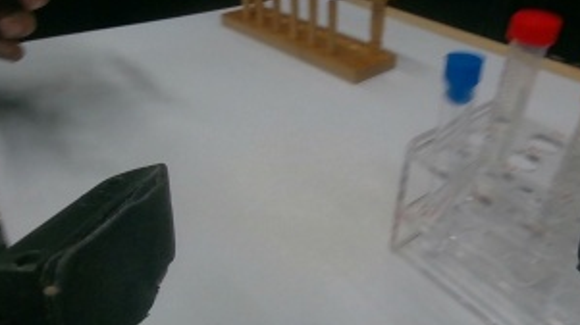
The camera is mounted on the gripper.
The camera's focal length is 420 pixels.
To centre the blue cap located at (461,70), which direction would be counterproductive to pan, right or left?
Left.
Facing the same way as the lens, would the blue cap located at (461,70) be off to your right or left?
Right.
